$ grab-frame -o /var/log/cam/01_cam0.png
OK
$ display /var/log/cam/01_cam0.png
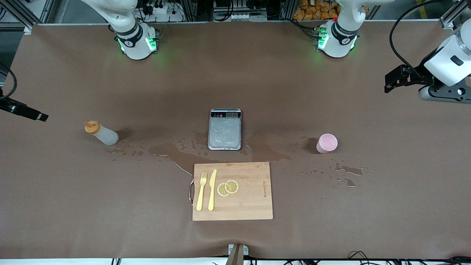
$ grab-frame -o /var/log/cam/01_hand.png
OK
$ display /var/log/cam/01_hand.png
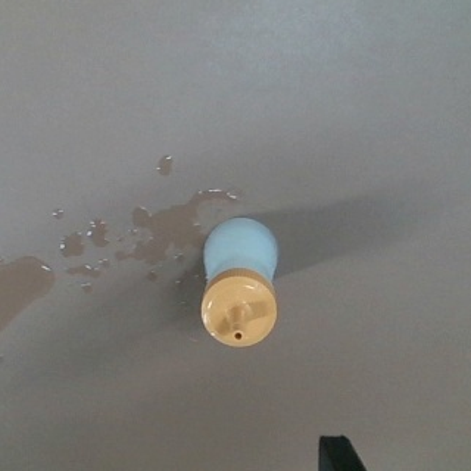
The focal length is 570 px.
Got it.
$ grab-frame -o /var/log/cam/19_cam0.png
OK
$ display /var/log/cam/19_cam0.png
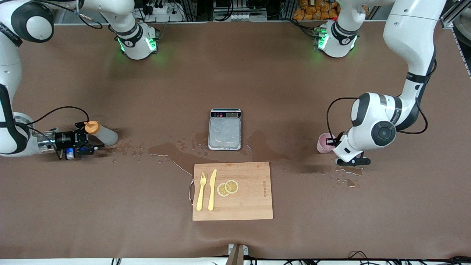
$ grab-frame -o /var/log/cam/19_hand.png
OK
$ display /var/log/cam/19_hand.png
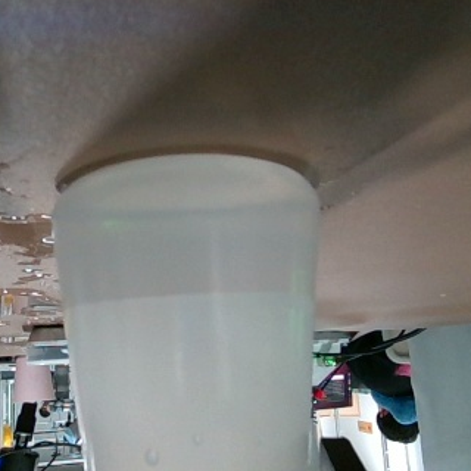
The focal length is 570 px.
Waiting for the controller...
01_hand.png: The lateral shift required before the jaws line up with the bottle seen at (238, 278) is 5cm right.
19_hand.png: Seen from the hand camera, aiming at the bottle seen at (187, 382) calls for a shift up.
